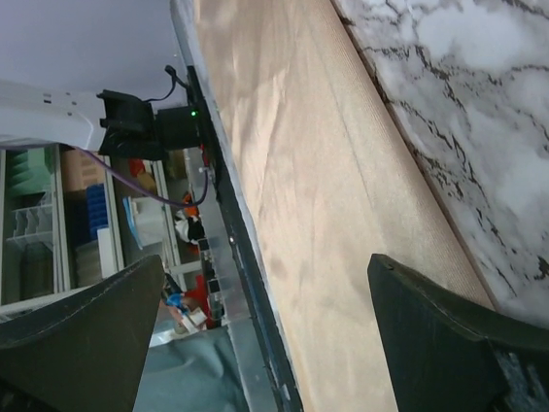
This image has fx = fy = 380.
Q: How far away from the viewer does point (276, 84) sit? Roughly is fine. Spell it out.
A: two hundred twenty-six millimetres
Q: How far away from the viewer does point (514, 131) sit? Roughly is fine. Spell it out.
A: eighty-two millimetres
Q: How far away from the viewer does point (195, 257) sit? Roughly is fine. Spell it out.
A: two thousand three hundred twenty-nine millimetres
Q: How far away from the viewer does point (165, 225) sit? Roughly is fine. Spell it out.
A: two thousand three hundred eighty-five millimetres
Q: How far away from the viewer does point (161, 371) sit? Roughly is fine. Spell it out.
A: one thousand eighty-two millimetres
